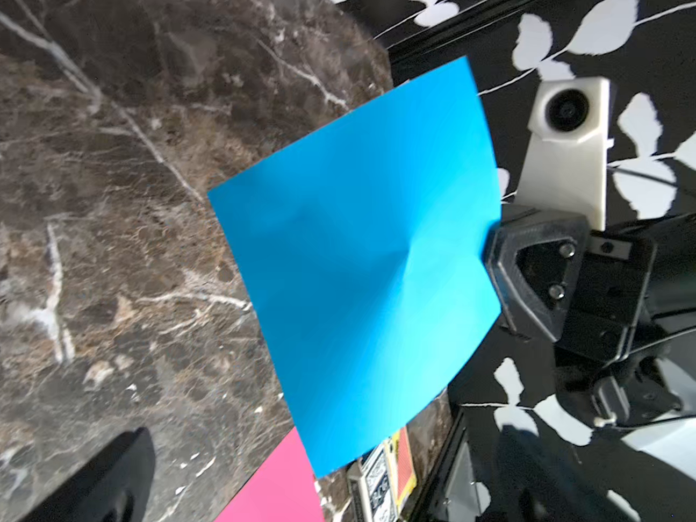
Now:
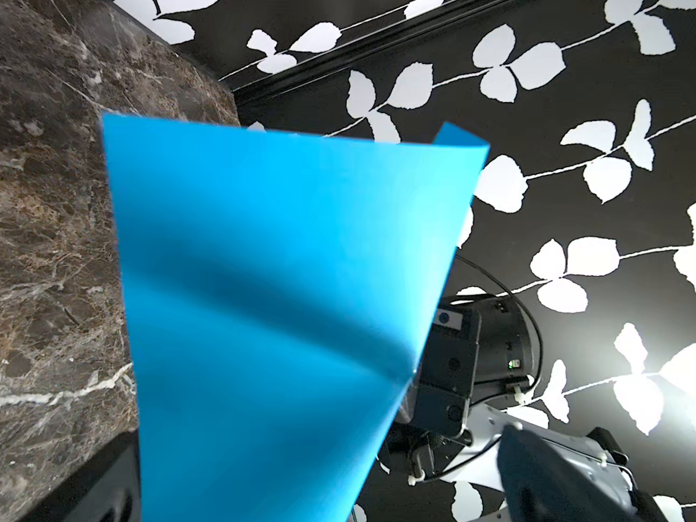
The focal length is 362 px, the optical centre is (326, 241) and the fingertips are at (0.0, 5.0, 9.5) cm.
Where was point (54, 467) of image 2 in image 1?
[245, 360]
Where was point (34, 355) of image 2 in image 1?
[234, 267]
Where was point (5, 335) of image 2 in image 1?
[218, 247]
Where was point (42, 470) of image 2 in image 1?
[238, 359]
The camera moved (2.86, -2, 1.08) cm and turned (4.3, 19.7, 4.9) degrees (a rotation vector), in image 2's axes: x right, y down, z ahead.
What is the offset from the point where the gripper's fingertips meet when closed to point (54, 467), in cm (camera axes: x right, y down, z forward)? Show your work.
In image 1: (245, 360)
Lens distortion: small
With the camera's turn undone = (245, 360) rotated by (-4.3, -19.7, -4.9) degrees = (107, 426)
Shift in x = 107 − 54 = 53 px
Pixels from centre = 107 − 326 = -219 px
Depth = (focal length × move right − pixels from centre × move ahead) ÷ shift = (362 × 2.86 − (-219) × 1.08) ÷ 53 = (1035.32 − (-236.52)) ÷ 53 = 1271.84 ÷ 53 = 24.0 cm
Right of the camera ≈ -18.1 cm
Down from the camera ≈ 14.2 cm
From the fingertips = (right, down, depth) − fingertips = (-18.1, 14.2, 24.0) − (0.0, 5.0, 9.5) = (-18.1, 9.2, 14.5) cm
Between the fingers? no
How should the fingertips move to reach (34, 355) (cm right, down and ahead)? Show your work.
In image 1: (234, 267)
Lens distortion: small
With the camera's turn undone = (234, 267) rotated by (-4.3, -19.7, -4.9) degrees = (85, 317)
Shift in x = 85 − 34 = 51 px
Pixels from centre = 85 − 326 = -241 px
Depth = (focal length × move right − pixels from centre × move ahead) ÷ shift = (362 × 2.86 − (-241) × 1.08) ÷ 51 = (1035.32 − (-260.28)) ÷ 51 = 1295.6 ÷ 51 = 25.4 cm
Right of the camera ≈ -20.5 cm
Down from the camera ≈ 7.5 cm
From the fingertips = (right, down, depth) − fingertips = (-20.5, 7.5, 25.4) − (0.0, 5.0, 9.5) = (-20.5, 2.5, 15.9) cm
Between the fingers? no
